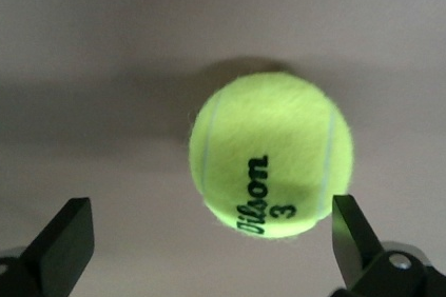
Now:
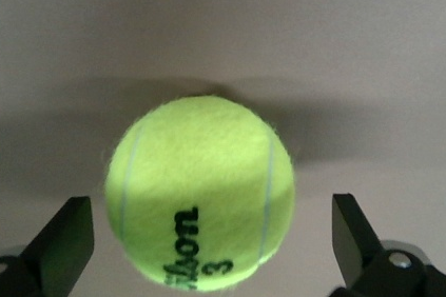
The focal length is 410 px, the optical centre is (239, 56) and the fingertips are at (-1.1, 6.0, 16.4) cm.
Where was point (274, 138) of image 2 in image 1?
[334, 107]
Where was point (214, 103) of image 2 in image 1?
[283, 76]
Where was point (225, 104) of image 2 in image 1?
[291, 77]
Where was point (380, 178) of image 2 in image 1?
[415, 142]
